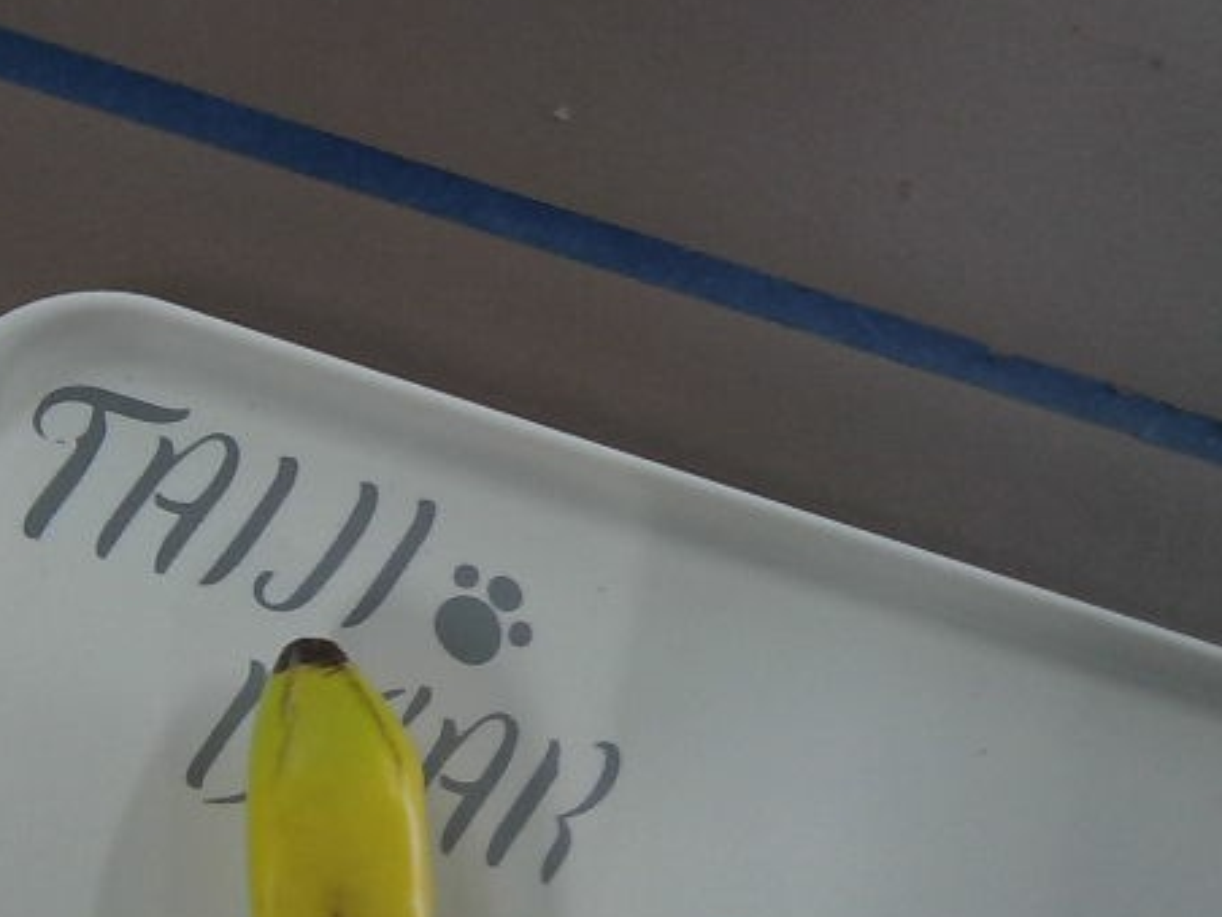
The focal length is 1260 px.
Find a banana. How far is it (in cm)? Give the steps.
Position in the image: (336, 777)
Opposite edges: (249, 864), (427, 858)
Span in pixels = √((427 - 249)² + (864 - 858)²) = 178 px
Actual span ≈ 3.0 cm
Distance from the camera = focal length × actual span / span in pixels = 1260 × 3.0 / 178 = 21.2 cm
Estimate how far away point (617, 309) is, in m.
0.26
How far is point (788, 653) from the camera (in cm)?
26.0
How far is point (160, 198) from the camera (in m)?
0.25
